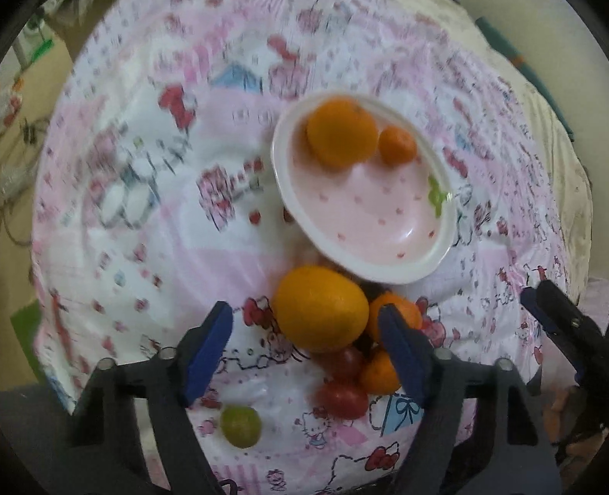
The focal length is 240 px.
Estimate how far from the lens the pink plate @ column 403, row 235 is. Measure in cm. That's 21.6 centimeters.
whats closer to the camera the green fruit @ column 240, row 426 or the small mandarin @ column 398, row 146 Looks like the green fruit.
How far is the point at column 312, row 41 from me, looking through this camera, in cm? 23.0 centimeters, roughly.
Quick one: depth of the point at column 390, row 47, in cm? 28.5 centimeters from the camera.
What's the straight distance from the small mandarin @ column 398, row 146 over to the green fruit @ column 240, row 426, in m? roughly 0.268 meters
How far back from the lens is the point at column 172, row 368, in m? It's 0.063 meters away.
